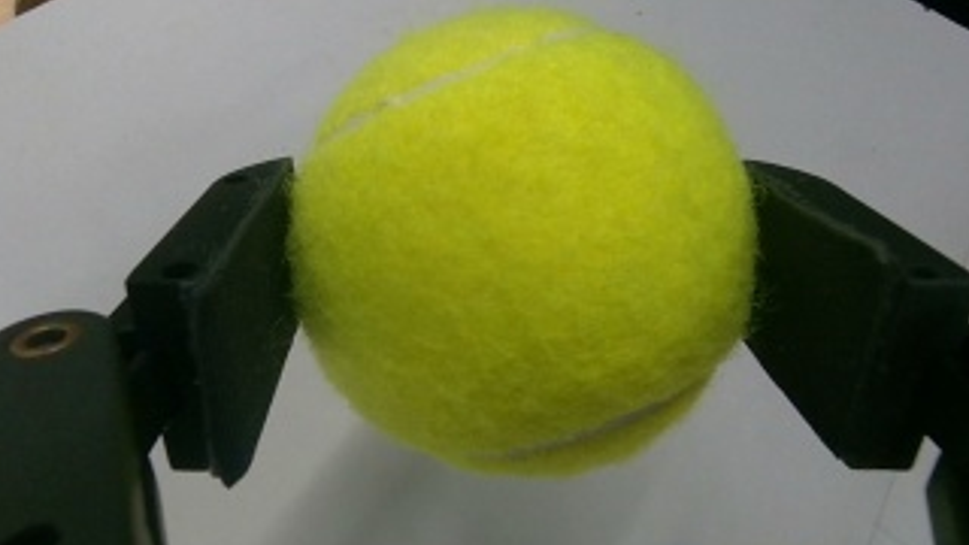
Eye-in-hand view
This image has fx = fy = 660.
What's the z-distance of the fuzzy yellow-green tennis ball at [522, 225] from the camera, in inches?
3.2 inches.
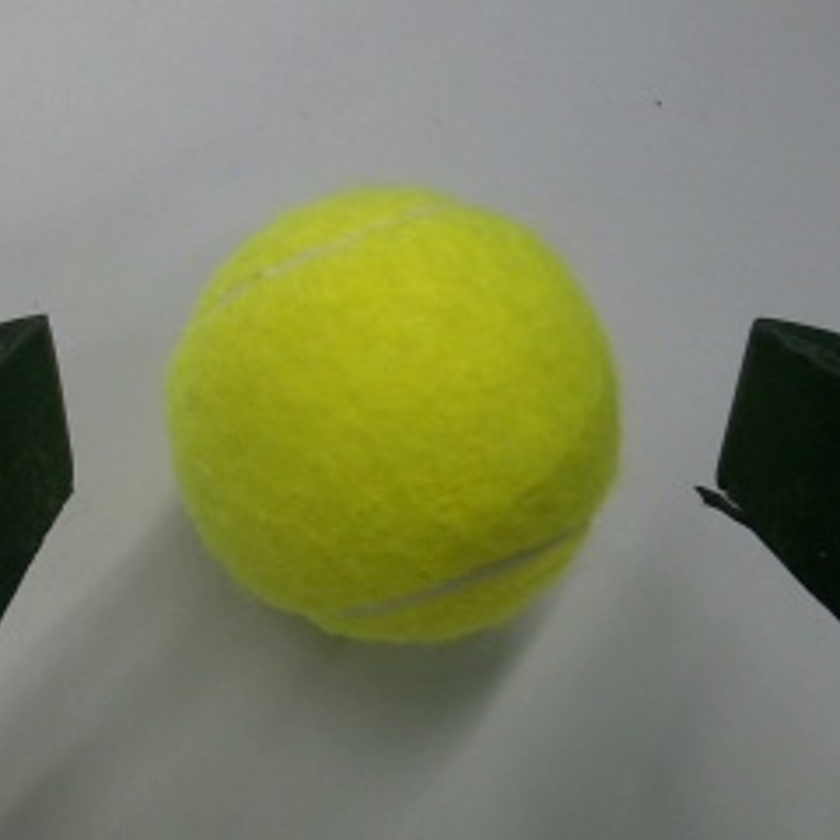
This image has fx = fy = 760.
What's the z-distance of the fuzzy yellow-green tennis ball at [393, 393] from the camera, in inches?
3.4 inches.
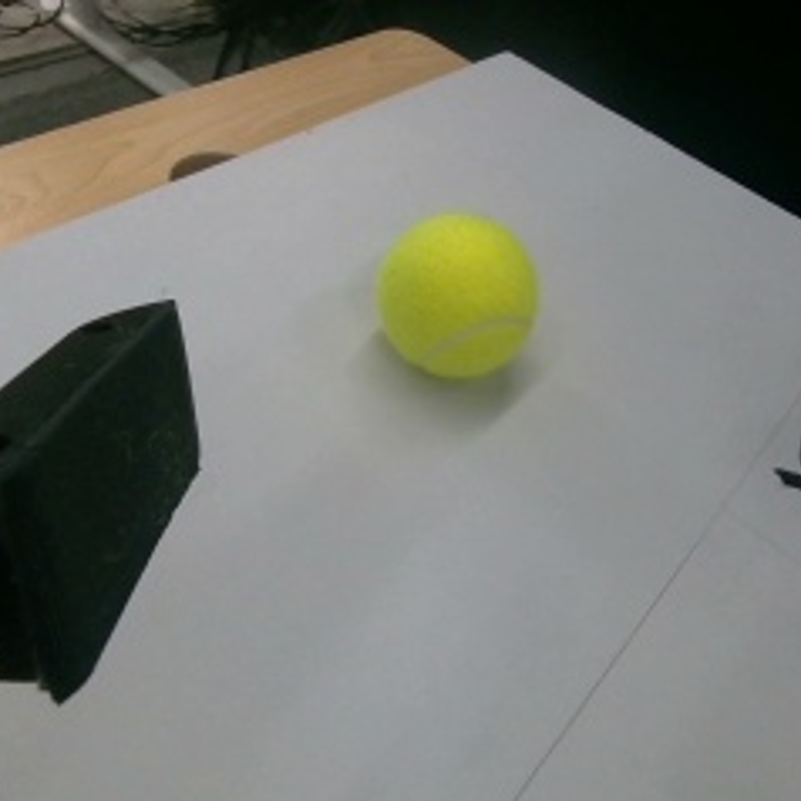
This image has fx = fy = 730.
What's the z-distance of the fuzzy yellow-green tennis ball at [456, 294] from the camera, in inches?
10.7 inches.
